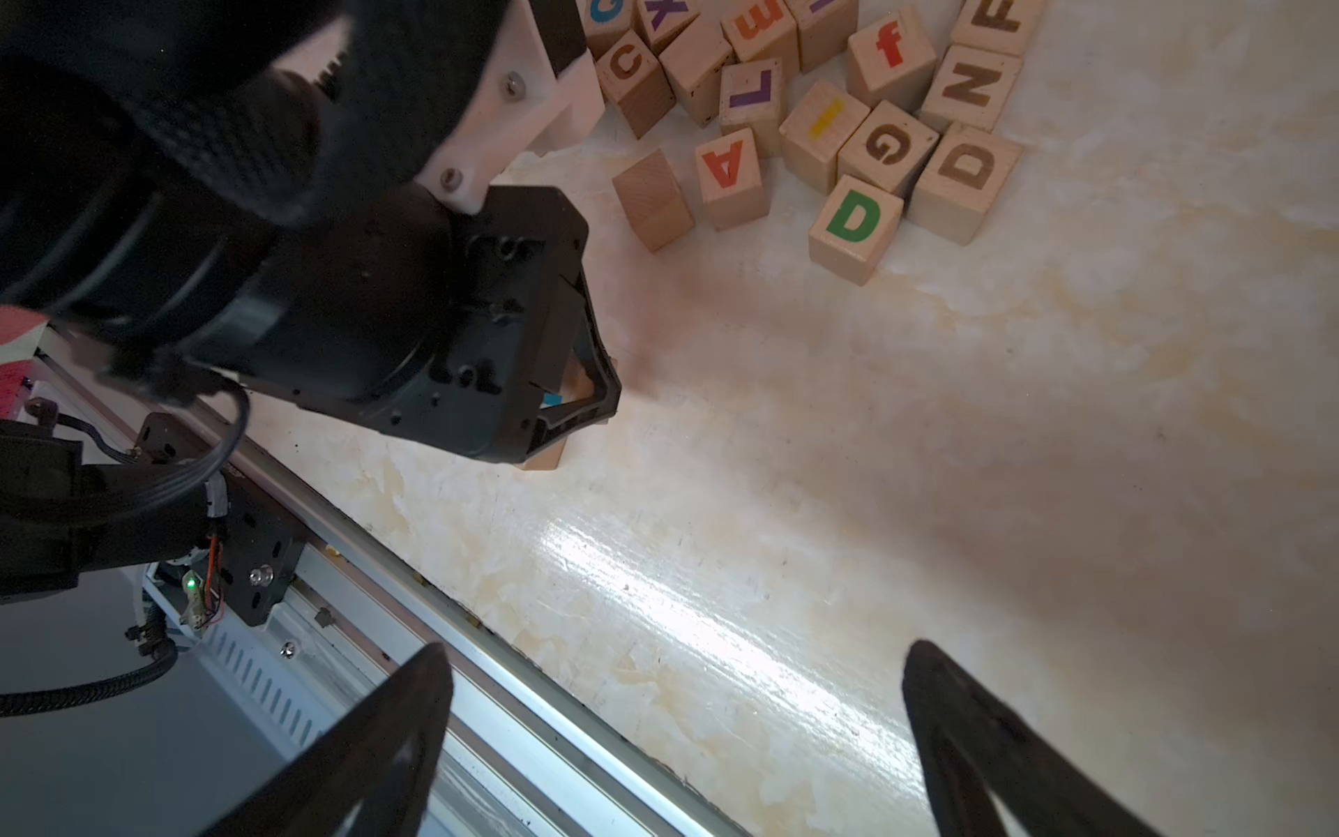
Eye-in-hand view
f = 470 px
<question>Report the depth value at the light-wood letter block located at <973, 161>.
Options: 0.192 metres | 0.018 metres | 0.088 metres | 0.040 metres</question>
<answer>0.192 metres</answer>
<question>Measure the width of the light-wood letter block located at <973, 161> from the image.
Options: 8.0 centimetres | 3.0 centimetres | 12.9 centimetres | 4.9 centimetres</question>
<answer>3.0 centimetres</answer>
